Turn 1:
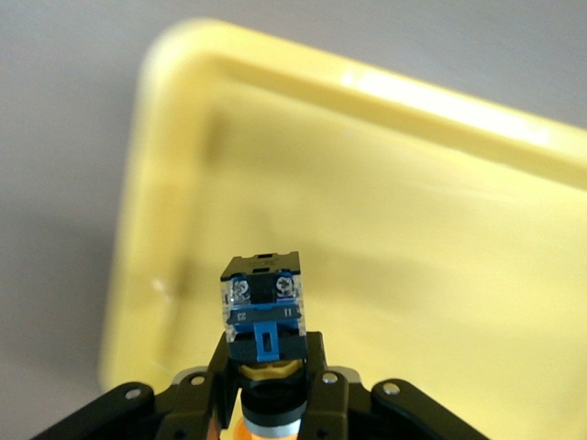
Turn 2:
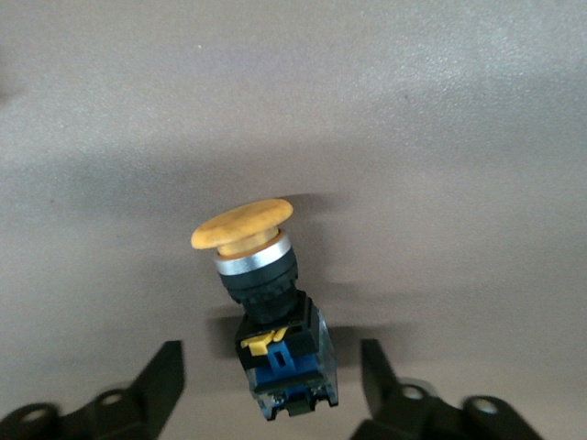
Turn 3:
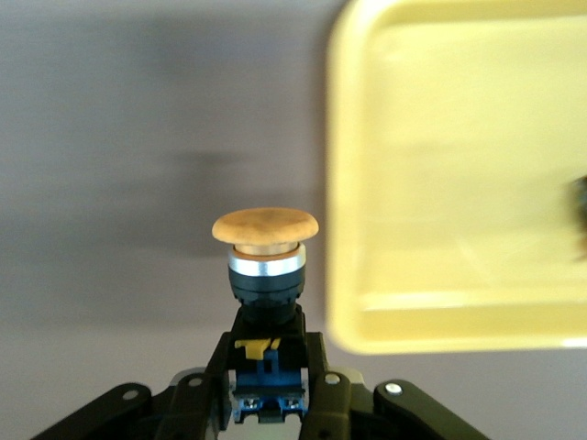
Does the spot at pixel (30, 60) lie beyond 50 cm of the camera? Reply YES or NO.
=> NO.
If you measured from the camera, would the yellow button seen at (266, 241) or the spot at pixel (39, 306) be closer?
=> The yellow button seen at (266, 241).
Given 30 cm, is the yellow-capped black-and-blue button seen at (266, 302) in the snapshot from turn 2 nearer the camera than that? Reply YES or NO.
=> YES.
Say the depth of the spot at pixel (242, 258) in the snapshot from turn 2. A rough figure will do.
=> 12 cm.
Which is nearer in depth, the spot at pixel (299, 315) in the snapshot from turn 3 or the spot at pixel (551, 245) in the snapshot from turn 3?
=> The spot at pixel (299, 315) in the snapshot from turn 3.
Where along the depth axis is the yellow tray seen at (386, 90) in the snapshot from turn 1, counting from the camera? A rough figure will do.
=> 17 cm.
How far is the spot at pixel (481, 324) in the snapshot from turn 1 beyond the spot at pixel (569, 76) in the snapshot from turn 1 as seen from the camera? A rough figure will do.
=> 4 cm.
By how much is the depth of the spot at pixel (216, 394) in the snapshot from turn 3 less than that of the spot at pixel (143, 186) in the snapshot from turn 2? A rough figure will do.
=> 3 cm.
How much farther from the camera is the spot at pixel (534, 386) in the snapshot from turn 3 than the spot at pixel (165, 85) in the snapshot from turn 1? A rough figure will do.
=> 18 cm.
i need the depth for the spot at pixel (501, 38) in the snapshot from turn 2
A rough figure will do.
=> 13 cm.
